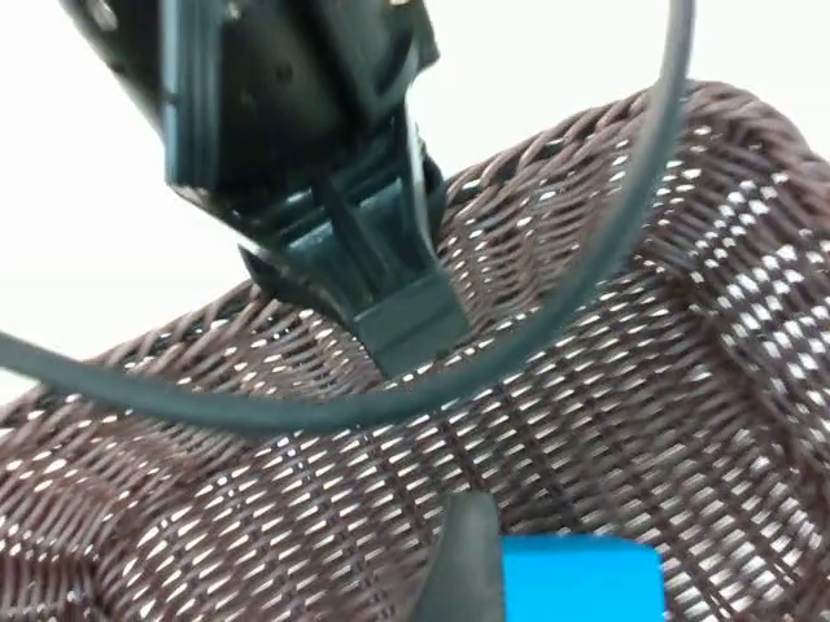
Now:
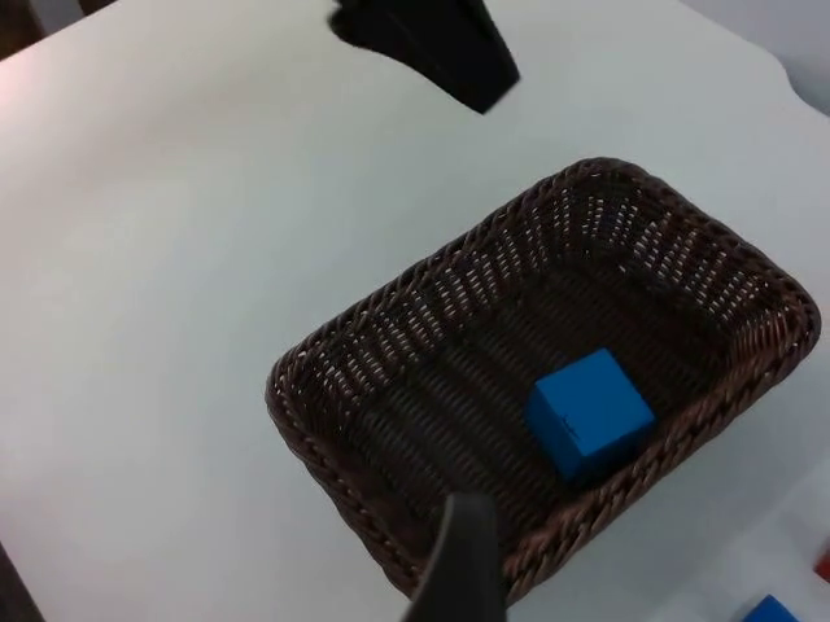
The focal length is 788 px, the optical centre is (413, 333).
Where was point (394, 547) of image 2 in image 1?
out of view
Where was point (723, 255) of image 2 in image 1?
out of view
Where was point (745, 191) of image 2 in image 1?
out of view
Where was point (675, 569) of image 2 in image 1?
out of view
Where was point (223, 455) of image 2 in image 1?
hidden
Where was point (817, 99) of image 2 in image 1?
out of view
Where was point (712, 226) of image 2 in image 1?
out of view
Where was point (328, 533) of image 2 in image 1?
out of view
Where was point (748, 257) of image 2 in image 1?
out of view
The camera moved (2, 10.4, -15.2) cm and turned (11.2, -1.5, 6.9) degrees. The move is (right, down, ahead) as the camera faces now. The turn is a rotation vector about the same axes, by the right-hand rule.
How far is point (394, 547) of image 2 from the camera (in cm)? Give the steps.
In image 1: out of view, so can't triangulate
Depth ≈ 41.6 cm
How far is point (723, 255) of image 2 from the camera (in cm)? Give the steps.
In image 1: out of view, so can't triangulate
Depth ≈ 51.8 cm
